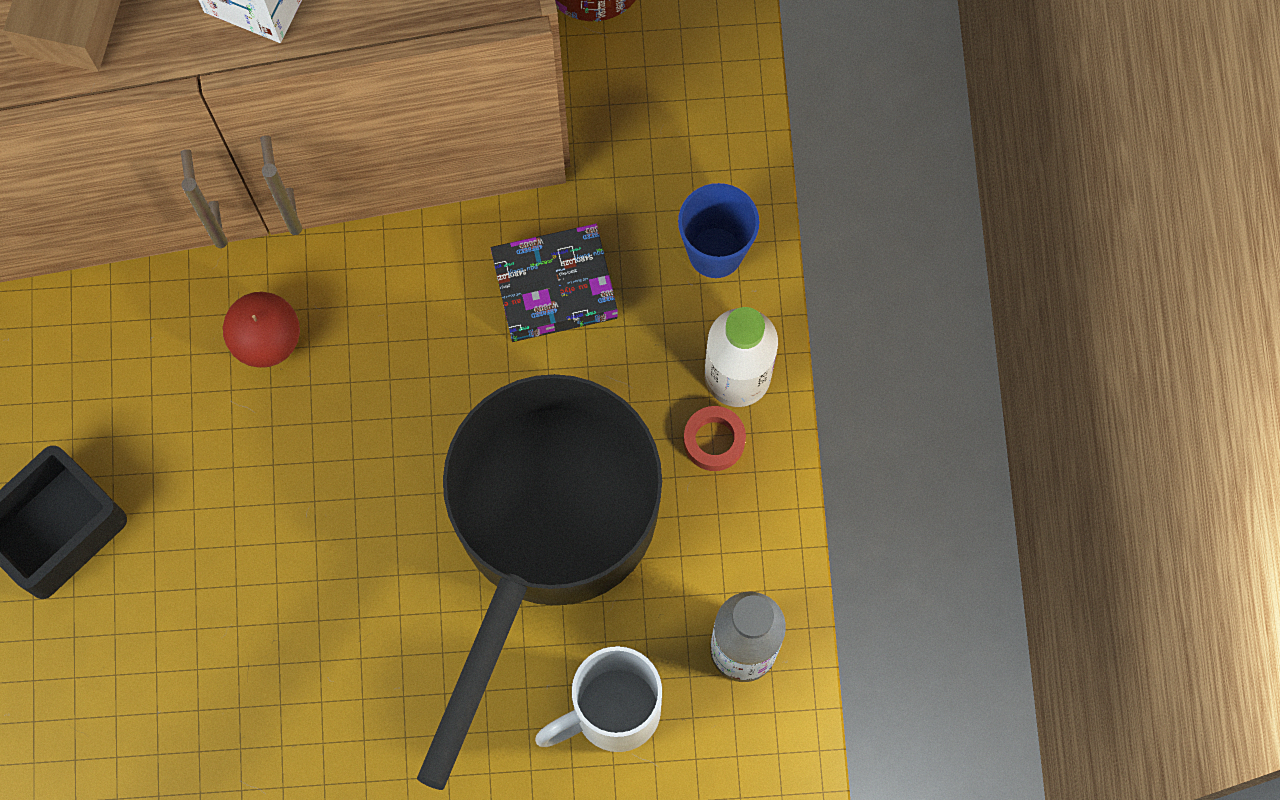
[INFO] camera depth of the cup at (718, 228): 195 cm
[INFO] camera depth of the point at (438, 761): 173 cm
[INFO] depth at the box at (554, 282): 192 cm
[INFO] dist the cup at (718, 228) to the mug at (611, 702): 41 cm
